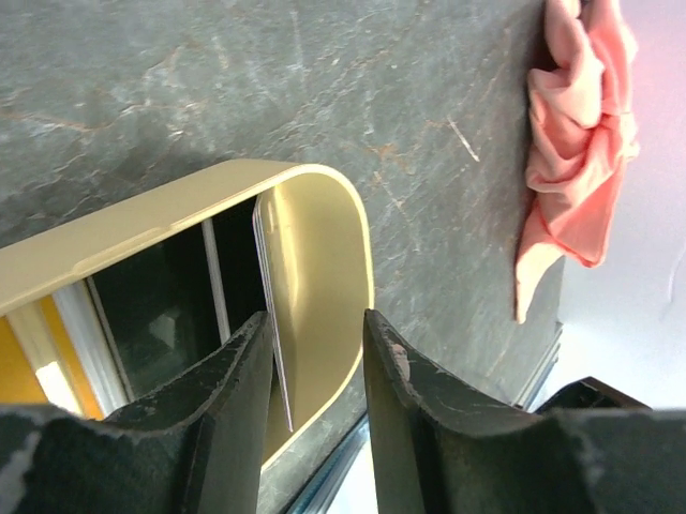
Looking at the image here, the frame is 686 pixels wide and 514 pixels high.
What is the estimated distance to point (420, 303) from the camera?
343 millimetres

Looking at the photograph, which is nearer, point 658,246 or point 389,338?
point 389,338

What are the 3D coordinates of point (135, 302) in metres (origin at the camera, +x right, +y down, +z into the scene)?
(-0.073, 0.016, 0.159)

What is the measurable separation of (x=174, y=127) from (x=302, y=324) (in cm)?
9.7

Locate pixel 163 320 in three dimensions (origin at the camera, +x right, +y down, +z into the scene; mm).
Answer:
(-67, 24, 169)

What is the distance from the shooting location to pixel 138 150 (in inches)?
5.86

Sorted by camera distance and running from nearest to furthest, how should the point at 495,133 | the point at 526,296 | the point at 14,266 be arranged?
1. the point at 14,266
2. the point at 495,133
3. the point at 526,296

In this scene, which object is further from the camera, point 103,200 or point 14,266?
point 103,200

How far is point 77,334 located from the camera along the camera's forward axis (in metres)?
0.144

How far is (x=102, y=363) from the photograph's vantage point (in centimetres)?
15.3

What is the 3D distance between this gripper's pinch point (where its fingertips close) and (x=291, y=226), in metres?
0.056

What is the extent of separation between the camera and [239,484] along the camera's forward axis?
8.5cm

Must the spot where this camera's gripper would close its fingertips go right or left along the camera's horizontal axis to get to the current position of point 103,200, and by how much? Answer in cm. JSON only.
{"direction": "left", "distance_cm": 6.7}

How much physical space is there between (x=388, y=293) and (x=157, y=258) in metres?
0.172

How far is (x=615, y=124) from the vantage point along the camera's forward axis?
1.346ft

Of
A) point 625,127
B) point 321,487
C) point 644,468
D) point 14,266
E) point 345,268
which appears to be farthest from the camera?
point 625,127

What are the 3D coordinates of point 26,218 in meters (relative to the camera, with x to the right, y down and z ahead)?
(-0.090, -0.011, 0.127)

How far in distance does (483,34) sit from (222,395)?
1.086 ft

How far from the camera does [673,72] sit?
1.881 ft

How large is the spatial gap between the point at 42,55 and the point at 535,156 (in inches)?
16.63

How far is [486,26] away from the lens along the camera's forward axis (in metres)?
0.329

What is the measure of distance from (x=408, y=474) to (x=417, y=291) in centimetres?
26.7

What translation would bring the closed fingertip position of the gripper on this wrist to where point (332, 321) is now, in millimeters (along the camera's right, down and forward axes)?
(4, 9, 49)

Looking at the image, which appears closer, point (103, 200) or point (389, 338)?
point (389, 338)

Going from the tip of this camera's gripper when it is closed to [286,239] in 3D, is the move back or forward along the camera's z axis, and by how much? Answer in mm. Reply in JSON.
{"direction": "forward", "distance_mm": 46}

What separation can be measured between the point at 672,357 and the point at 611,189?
0.433 meters

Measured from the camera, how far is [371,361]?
11.4 centimetres
